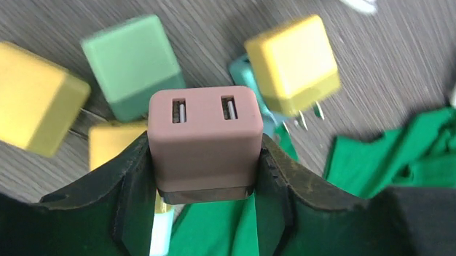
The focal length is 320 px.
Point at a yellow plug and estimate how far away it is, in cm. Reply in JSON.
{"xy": [289, 52], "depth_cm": 16.2}
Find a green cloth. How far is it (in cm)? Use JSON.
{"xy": [443, 152], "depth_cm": 29.8}
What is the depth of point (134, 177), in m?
0.095
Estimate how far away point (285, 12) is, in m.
0.215
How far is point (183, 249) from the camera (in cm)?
21.9
